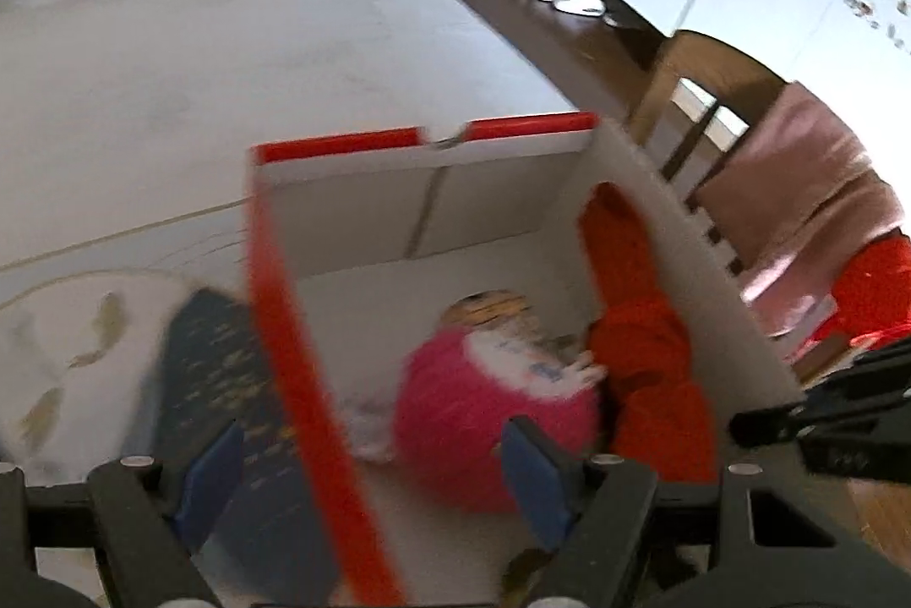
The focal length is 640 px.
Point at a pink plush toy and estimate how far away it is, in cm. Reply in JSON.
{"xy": [466, 384], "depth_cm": 26.3}
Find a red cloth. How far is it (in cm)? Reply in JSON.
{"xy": [640, 342], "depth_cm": 27.8}
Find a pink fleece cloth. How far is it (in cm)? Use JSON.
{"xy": [799, 197], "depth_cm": 60.4}
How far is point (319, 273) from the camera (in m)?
0.37
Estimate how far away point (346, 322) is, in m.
0.36
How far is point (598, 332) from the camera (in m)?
0.29
